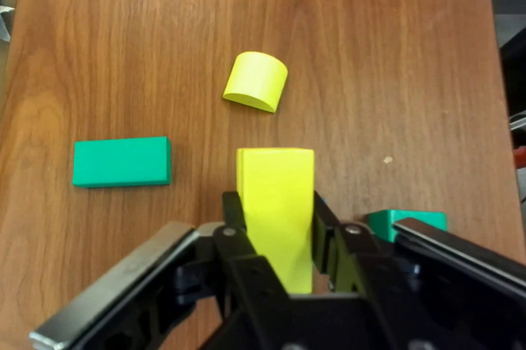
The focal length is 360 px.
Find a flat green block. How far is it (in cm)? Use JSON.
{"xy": [122, 163], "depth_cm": 21.9}
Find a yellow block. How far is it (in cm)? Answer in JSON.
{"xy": [277, 216], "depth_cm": 15.2}
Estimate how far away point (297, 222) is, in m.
0.153
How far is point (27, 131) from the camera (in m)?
0.254
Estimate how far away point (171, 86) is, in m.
0.251
